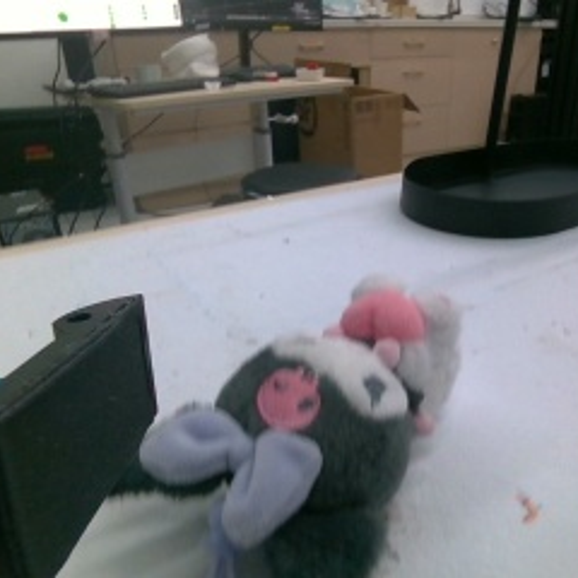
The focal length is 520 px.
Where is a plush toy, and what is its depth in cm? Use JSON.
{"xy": [302, 437], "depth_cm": 14.1}
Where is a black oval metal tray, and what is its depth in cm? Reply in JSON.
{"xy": [531, 186], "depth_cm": 52.8}
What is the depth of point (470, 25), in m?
2.836
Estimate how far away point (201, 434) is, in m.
0.143
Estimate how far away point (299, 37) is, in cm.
235.0
